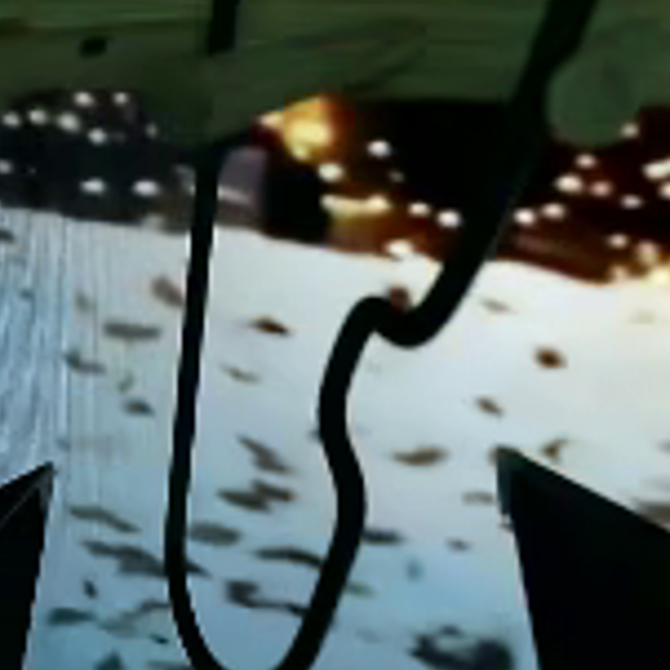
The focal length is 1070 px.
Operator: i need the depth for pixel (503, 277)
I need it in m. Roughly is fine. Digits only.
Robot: 0.21
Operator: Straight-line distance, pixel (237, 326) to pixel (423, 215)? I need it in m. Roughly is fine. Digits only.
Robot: 0.05
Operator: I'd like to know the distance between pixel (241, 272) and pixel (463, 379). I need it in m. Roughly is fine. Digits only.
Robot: 0.05
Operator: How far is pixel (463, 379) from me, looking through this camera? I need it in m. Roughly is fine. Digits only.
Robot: 0.22
